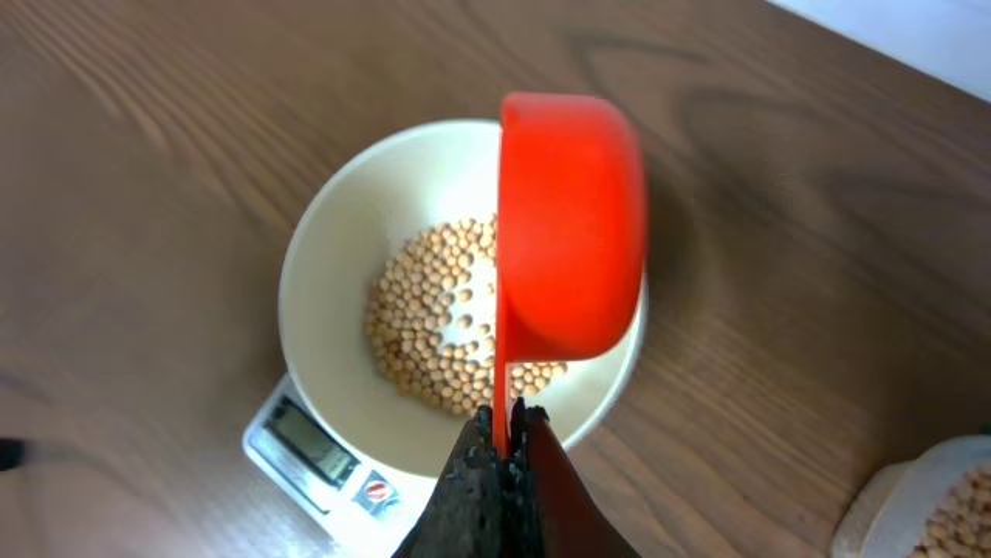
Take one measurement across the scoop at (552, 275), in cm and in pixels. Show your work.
Actual size ≈ 2.7 cm
Edges: (498, 274), (640, 278)
Size in pixels = √((640 - 498)² + (278 - 274)²) = 142 px
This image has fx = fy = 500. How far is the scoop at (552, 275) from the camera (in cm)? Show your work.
Depth = focal length × actual size / size in pixels = 500 × 2.7 / 142 = 9.5 cm
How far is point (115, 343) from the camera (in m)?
0.36
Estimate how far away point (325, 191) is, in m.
0.25
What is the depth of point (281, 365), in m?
0.34
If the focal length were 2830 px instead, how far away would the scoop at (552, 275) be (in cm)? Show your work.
Depth = focal length × actual size / size in pixels = 2830 × 2.7 / 142 = 53.8 cm
